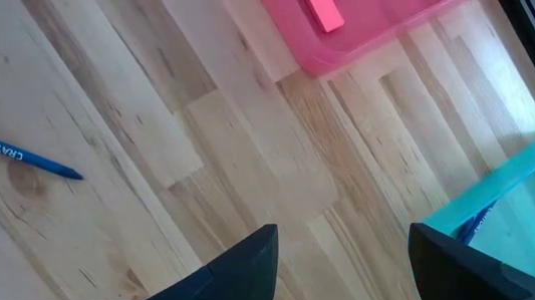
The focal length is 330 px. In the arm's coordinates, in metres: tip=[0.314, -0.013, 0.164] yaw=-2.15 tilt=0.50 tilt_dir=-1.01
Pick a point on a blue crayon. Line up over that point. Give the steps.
Blue crayon: at (0, 146)
Where the gripper would land: (284, 220)
Error right in the image ≈ -0.202 m
Error up in the image ≈ 0.052 m
Image right, in the arm's axes = (cos(yaw), sin(yaw)) = (cos(-2.15), sin(-2.15)) = (-0.547, -0.837)
Image up, in the arm's axes = (-sin(yaw), cos(yaw)) = (0.837, -0.547)
Move = error right × image right + error up × image up = -0.202 × (-0.547, -0.837) + 0.052 × (0.837, -0.547) = (0.154, 0.141) m
New position = tip + move = (0.314, -0.013) + (0.154, 0.141) = (0.468, 0.128) m
Length of the move = √(0.154² + 0.141²) = 0.209 m
Lined up before moving (within 0.02 m)? 0.209 ≥ 0.02, so no
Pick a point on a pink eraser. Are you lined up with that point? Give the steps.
Pink eraser: at (323, 16)
Where the gripper would land: (284, 220)
Error right in the image ≈ 0.032 m
Error up in the image ≈ 0.186 m
Image right, in the arm's axes = (cos(yaw), sin(yaw)) = (cos(-2.15), sin(-2.15)) = (-0.547, -0.837)
Image up, in the arm's axes = (-sin(yaw), cos(yaw)) = (0.837, -0.547)
Move = error right × image right + error up × image up = 0.032 × (-0.547, -0.837) + 0.186 × (0.837, -0.547) = (0.138, -0.129) m
New position = tip + move = (0.314, -0.013) + (0.138, -0.129) = (0.452, -0.142) m
Length of the move = √(0.138² + (-0.129)²) = 0.189 m
Lined up (within 0.02 m)? 0.189 ≥ 0.02, so no
